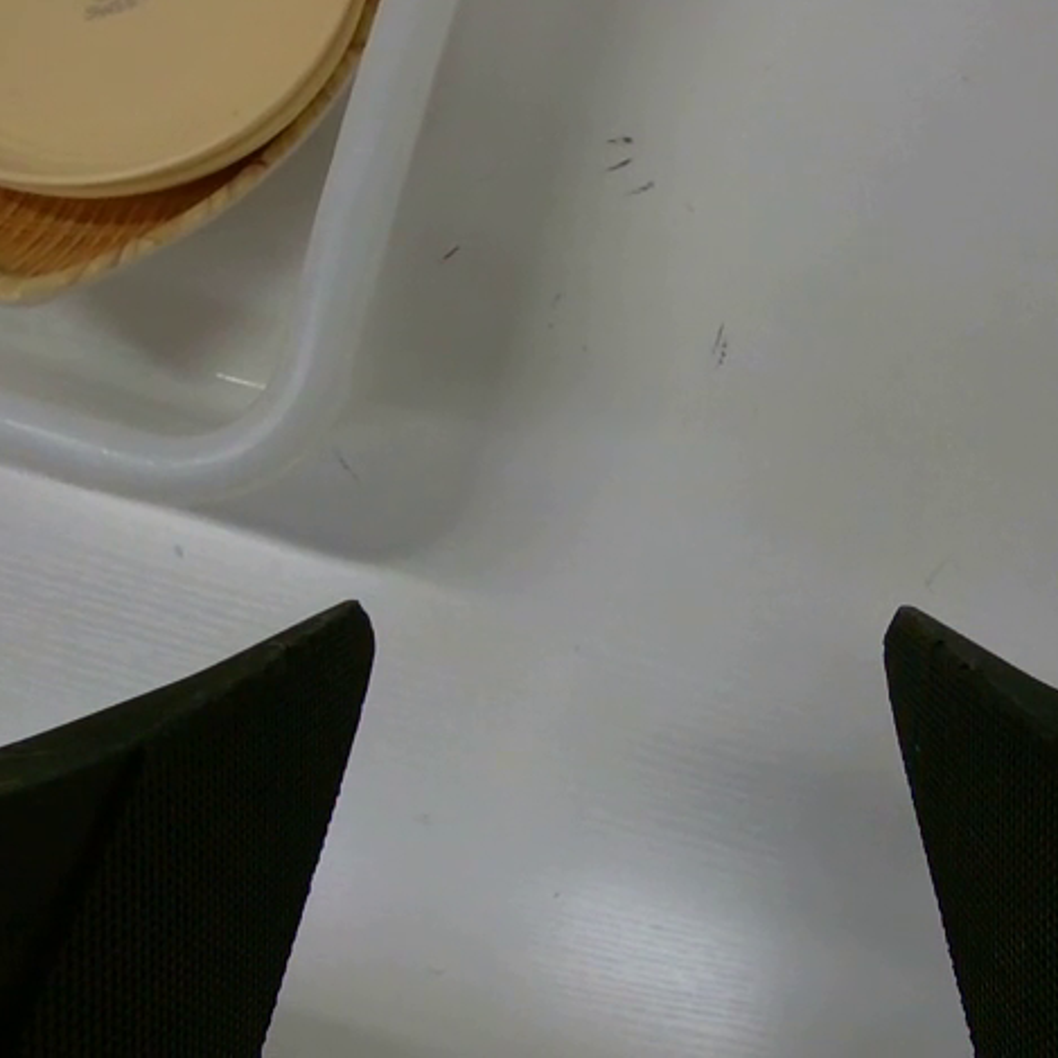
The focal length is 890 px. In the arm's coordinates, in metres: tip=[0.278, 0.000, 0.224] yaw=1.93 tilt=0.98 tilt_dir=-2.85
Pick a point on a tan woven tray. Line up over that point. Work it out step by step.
Tan woven tray: at (25, 247)
Where the gripper would land: (592, 612)
Offset right in the image: about -0.197 m
Offset up in the image: about 0.123 m
Image right, in the arm's axes = (cos(yaw), sin(yaw)) = (cos(1.93), sin(1.93)) = (-0.352, 0.936)
Image up, in the arm's axes = (-sin(yaw), cos(yaw)) = (-0.936, -0.352)
Move = offset right * image right + offset up * image up = -0.197 * (-0.352, 0.936) + 0.123 * (-0.936, -0.352) = (-0.046, -0.228) m
New position = tip + move = (0.278, 0.000) + (-0.046, -0.228) = (0.232, -0.228) m
Length of the move = sqrt((-0.046)^2 + (-0.228)^2) = 0.233 m
Lined up before the move (within 0.02 m)? 0.233 >= 0.02, so no
